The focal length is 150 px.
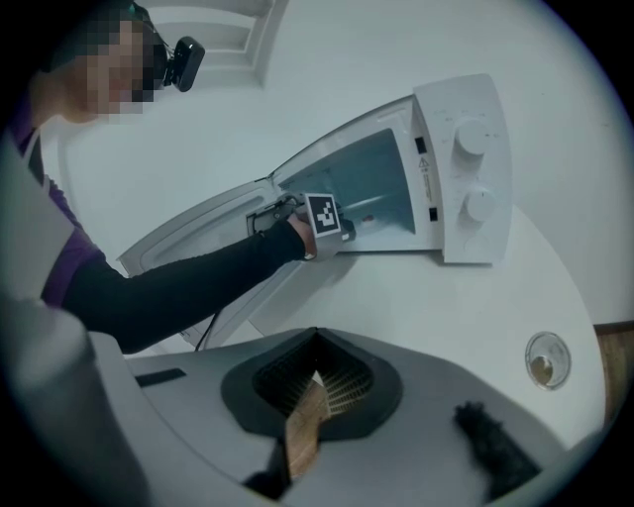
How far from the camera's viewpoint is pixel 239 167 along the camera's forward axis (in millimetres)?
495

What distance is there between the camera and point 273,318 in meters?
0.29

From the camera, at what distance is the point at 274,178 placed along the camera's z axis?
0.34 metres

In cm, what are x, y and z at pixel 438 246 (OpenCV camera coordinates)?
(20.4, -1.1, 21.3)

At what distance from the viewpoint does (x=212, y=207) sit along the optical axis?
24.4cm

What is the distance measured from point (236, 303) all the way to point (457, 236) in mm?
408

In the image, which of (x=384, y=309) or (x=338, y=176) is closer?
(x=384, y=309)

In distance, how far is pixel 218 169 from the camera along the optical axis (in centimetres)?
44.4

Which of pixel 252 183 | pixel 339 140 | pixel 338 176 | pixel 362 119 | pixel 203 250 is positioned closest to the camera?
pixel 362 119

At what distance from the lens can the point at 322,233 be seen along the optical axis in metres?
0.17

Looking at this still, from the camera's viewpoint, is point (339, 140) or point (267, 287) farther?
point (267, 287)

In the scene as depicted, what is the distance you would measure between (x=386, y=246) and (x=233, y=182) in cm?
55.4

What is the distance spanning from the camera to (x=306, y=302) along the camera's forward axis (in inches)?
11.44

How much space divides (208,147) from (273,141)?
0.29m

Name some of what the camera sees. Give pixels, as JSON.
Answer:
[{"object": "control knobs", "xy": [473, 138]}]

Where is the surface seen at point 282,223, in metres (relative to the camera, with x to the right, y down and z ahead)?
(-0.047, -0.039, 0.195)

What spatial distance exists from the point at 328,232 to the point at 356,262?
0.17 meters

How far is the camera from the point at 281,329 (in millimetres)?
258
